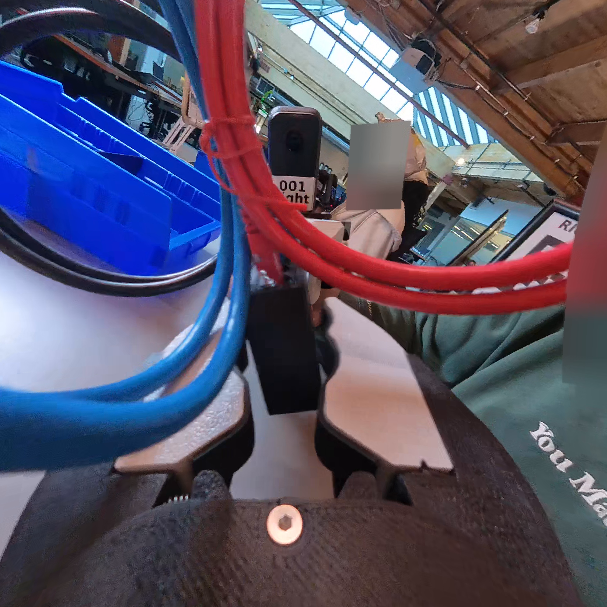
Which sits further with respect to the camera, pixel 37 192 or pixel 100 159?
pixel 37 192

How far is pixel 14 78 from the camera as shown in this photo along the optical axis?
364 millimetres

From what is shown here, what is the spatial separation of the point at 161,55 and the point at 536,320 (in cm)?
583.8

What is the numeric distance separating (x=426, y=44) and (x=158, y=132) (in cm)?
354.1

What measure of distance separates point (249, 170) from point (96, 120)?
52.0 centimetres

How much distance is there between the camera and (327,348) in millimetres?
101

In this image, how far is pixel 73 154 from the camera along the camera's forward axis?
26.6 centimetres

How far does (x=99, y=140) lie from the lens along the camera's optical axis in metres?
0.44

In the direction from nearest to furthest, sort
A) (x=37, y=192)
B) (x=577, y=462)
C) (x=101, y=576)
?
(x=101, y=576) < (x=577, y=462) < (x=37, y=192)

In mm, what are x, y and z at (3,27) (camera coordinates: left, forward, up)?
(100, 98, 90)

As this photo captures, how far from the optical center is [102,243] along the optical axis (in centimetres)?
30.4

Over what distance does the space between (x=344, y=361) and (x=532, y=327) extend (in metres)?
0.37

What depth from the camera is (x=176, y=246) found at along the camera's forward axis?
1.053 ft

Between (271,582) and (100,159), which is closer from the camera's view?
(271,582)

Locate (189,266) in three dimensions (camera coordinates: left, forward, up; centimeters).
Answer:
(16.5, 41.8, 4.9)

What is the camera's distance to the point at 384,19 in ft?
14.19

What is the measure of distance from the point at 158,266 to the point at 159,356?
110 millimetres

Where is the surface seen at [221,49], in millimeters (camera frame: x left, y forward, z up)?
(17, 63, 51)

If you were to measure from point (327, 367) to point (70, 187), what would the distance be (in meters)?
0.32

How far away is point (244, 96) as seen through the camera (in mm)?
69

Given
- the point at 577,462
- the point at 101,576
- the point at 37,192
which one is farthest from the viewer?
the point at 37,192

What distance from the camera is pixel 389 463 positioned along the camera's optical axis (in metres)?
0.06
